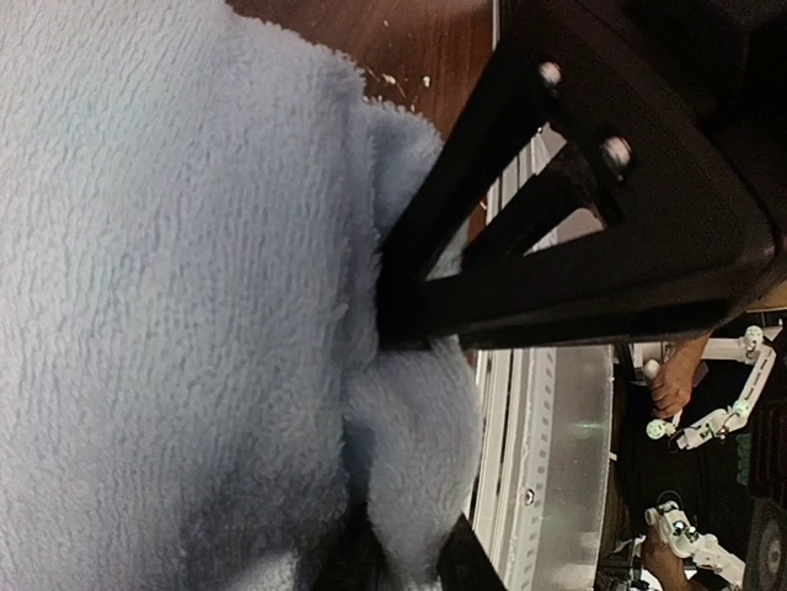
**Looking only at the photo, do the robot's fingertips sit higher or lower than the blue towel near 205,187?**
Lower.

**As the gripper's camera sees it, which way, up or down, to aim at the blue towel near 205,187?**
Up.

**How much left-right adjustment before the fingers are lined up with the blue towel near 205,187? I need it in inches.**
1.4 inches to the left.

